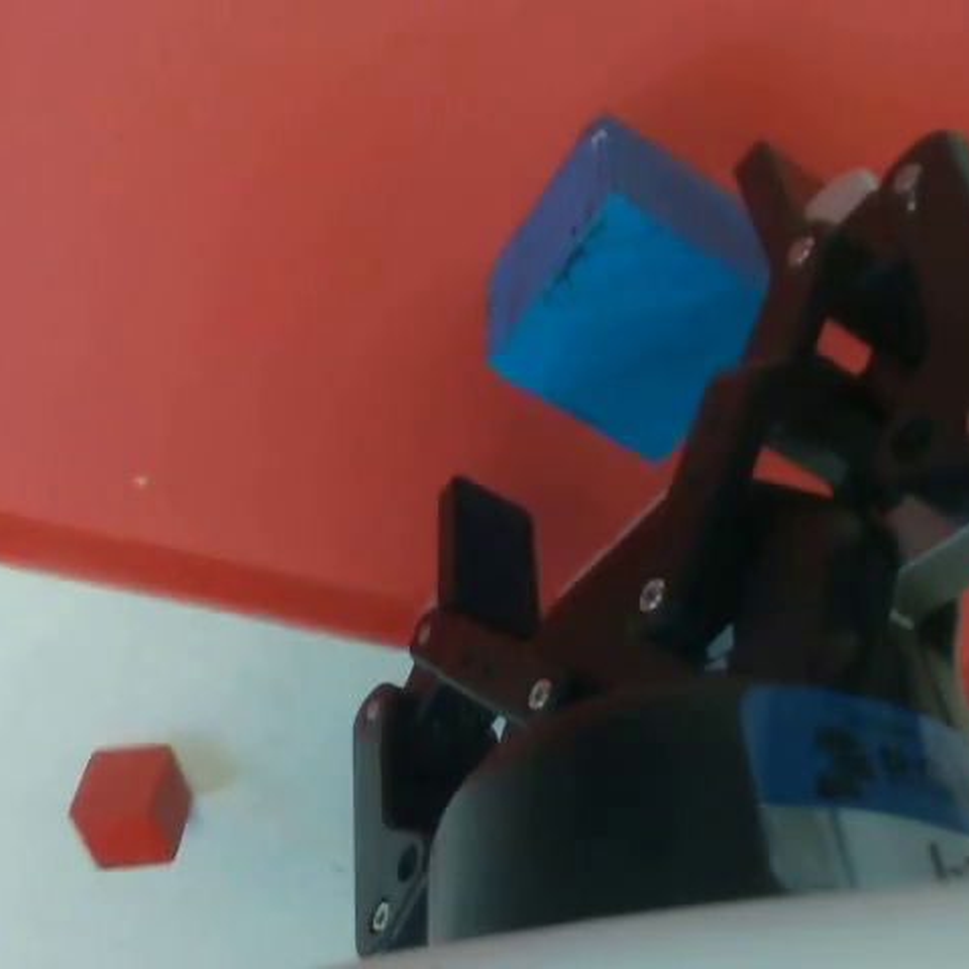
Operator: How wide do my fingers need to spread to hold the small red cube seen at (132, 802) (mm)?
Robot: 42 mm
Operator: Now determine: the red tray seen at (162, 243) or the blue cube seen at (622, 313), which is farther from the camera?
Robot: The red tray
